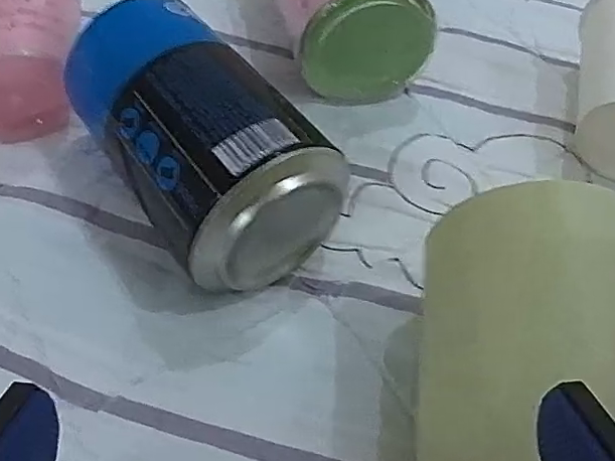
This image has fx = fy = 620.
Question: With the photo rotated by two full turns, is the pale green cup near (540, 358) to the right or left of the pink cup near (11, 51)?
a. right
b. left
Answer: a

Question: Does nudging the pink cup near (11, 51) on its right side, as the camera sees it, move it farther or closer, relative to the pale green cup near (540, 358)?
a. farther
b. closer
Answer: a

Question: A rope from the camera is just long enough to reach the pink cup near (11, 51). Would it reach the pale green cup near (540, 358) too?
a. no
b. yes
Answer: b

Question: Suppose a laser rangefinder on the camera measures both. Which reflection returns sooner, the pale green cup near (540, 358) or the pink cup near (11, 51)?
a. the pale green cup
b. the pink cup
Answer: a

